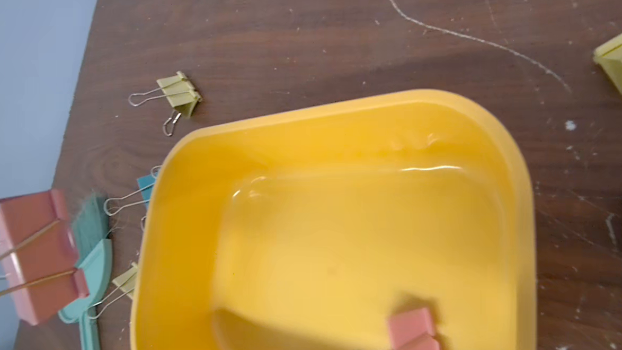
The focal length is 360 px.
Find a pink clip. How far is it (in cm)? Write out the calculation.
Position in the image: (22, 214)
Edge pixels: (22, 196), (54, 314)
Span in the image = sqrt((54 - 22)**2 + (314 - 196)**2) = 122 px
Real span ~ 5.1 cm
Distance = focal length * real span / span in the image = 360 * 5.1 / 122 = 15.0 cm
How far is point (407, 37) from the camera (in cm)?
24.7
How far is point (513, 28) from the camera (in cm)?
20.9
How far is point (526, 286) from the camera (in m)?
0.125
